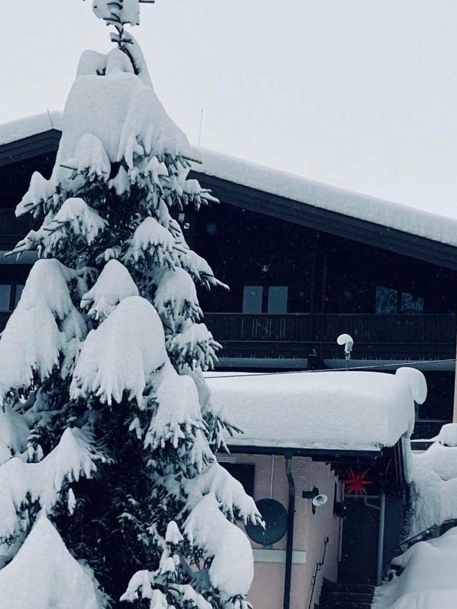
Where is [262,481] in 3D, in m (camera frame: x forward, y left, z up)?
(13.72, -0.47, -2.46)

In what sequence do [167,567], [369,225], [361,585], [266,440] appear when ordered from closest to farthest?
1. [167,567]
2. [266,440]
3. [361,585]
4. [369,225]

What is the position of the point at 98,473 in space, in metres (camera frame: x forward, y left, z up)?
(5.93, 0.78, -1.01)

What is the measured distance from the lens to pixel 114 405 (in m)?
6.05

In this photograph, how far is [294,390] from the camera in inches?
530

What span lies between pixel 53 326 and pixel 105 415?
0.66 metres

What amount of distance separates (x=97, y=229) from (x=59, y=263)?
35 centimetres

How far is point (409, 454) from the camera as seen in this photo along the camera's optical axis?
1673cm

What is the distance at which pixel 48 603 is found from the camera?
525 cm

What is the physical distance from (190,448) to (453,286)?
19324mm

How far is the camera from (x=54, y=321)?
235 inches

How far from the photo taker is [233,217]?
25.8m

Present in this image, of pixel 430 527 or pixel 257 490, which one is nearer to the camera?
pixel 257 490

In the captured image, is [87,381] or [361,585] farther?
[361,585]

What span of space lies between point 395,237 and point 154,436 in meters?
18.1

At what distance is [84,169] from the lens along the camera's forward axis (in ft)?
20.2

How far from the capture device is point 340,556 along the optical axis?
18.0m

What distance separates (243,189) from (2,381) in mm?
18716

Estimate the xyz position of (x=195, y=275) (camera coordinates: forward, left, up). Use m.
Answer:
(6.71, 0.22, 0.20)

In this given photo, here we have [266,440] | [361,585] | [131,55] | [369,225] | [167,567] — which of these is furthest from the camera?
[369,225]

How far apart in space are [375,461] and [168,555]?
30.6ft

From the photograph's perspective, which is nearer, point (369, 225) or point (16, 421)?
point (16, 421)

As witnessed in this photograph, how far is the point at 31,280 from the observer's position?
20.1 feet
